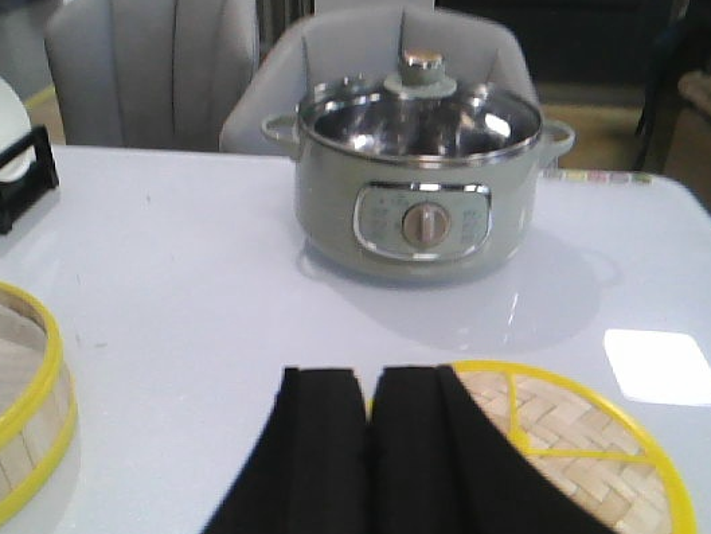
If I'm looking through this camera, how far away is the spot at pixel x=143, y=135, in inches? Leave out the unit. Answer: 62.7
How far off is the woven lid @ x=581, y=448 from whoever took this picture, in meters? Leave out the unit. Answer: 0.434
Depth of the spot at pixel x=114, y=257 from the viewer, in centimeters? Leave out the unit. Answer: 66.6
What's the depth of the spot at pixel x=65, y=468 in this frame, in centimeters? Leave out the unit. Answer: 45.1
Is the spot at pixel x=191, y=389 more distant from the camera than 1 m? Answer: no
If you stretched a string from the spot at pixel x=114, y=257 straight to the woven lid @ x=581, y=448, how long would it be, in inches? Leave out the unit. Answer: 18.4
